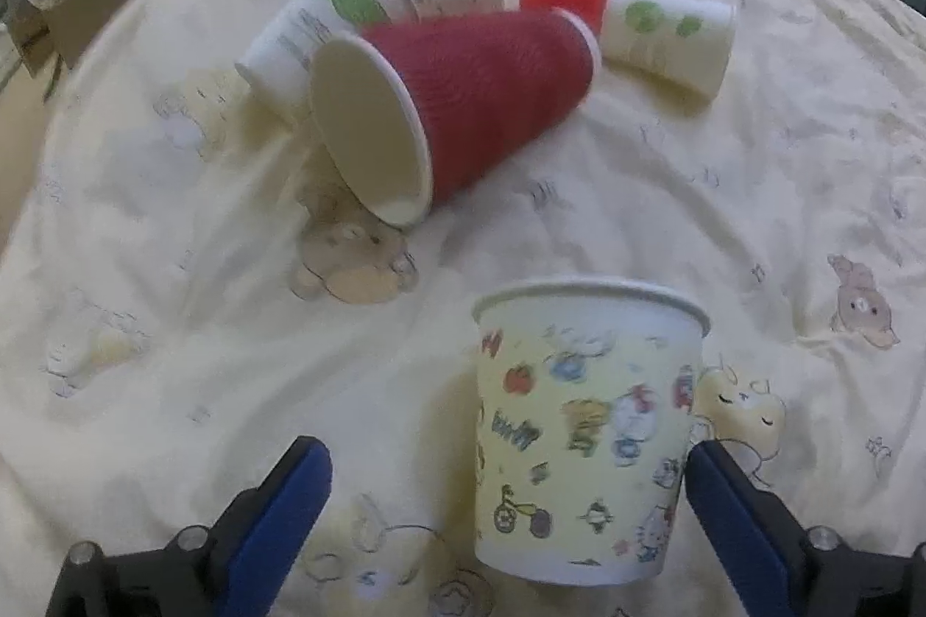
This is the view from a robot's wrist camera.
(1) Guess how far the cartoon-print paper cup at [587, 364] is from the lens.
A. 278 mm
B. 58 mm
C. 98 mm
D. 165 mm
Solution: C
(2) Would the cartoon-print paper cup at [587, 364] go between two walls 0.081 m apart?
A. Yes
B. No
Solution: A
